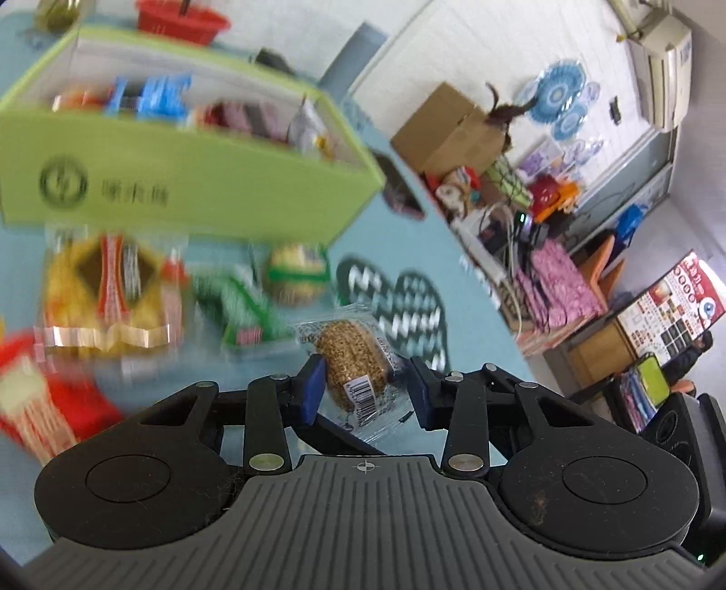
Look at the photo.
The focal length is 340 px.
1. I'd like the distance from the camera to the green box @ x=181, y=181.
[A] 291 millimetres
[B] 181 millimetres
[B] 181 millimetres
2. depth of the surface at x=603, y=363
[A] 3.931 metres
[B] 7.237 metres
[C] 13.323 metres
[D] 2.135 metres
[D] 2.135 metres
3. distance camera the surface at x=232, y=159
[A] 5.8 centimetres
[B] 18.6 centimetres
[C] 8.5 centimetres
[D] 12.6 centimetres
[B] 18.6 centimetres
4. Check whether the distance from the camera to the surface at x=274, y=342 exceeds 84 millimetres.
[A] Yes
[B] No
[A] Yes
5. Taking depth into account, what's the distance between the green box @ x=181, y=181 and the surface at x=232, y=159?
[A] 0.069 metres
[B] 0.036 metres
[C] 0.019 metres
[B] 0.036 metres
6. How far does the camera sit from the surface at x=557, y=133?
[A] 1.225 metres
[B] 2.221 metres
[A] 1.225 metres
